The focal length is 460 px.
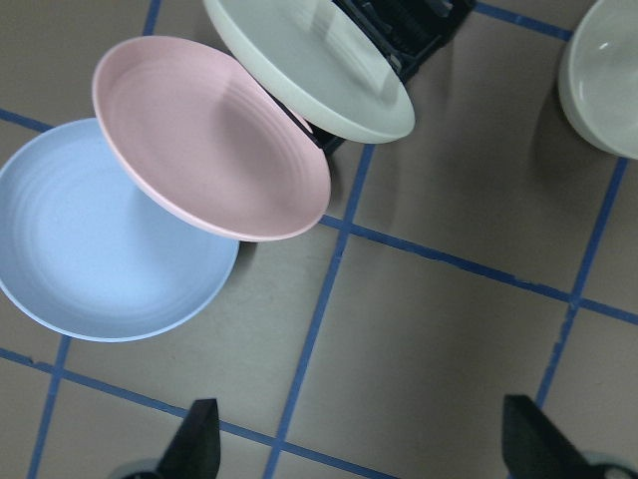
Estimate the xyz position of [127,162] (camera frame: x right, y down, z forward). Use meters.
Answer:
(-0.126, -0.051, 0.299)

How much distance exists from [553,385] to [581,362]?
0.120 feet

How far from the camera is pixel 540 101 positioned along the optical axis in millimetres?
452

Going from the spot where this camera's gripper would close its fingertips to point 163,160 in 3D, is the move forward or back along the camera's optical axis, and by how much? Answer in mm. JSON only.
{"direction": "forward", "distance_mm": 185}

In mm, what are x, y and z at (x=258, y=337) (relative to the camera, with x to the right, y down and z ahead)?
(-65, 100, 479)

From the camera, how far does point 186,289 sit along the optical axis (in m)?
0.41

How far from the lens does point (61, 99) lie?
46.5 cm

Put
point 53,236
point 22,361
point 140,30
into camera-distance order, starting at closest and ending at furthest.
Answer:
point 53,236
point 140,30
point 22,361

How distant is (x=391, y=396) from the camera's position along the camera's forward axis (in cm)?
48.1

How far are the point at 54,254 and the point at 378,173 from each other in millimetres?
307

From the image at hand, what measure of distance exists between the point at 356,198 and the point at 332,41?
0.15 meters

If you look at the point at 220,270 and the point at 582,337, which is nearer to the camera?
the point at 220,270

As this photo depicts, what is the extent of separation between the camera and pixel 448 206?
463 millimetres

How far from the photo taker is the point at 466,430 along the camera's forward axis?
18.98 inches

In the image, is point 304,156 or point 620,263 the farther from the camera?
point 620,263

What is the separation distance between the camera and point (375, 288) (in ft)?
1.55

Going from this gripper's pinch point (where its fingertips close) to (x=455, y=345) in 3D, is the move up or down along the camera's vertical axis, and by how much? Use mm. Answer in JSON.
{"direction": "down", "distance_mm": 50}

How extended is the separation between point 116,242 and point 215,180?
5.06 inches

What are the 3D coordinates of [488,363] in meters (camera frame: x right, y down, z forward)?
(0.172, 0.126, 0.476)

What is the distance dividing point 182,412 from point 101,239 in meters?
0.20

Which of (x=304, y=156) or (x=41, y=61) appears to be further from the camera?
(x=41, y=61)

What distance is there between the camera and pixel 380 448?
19.12 inches

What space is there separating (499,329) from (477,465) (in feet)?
0.48

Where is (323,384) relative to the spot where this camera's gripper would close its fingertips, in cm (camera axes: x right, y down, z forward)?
(-1.1, 9.2, 32.1)

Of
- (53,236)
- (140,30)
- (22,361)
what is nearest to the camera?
(53,236)

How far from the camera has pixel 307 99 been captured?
29.0 centimetres

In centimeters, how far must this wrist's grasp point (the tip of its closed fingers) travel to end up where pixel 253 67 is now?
22.3
